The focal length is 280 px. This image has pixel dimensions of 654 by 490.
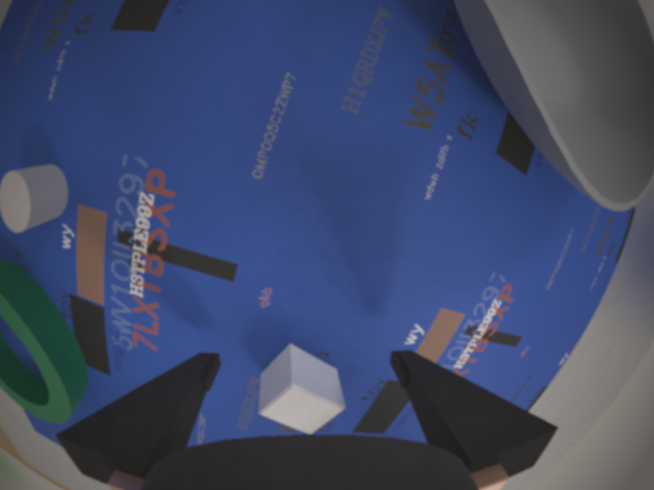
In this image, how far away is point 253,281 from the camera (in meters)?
0.108

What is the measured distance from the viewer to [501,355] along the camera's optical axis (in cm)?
14.5

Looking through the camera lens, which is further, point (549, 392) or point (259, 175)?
point (549, 392)

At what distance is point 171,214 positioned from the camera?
95mm

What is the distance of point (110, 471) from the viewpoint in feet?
0.128

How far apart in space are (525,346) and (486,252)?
0.089m

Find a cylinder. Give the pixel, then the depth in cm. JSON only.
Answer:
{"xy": [32, 196], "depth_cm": 6.2}

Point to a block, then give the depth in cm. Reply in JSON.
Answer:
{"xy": [300, 391], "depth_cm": 9.5}

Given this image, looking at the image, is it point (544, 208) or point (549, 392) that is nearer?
point (544, 208)

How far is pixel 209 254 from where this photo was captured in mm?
102

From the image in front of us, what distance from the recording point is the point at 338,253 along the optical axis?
0.109 meters

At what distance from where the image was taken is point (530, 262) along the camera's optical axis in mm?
125

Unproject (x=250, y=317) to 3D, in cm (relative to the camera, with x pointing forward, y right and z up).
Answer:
(11.2, -3.2, -3.0)

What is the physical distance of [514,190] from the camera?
4.37 inches

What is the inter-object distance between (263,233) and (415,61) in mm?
89

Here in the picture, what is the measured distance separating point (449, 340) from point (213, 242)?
0.400ft

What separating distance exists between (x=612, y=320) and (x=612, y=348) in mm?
71

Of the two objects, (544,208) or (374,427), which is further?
(374,427)

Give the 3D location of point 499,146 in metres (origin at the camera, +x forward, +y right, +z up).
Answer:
(0.104, 0.076, 0.044)
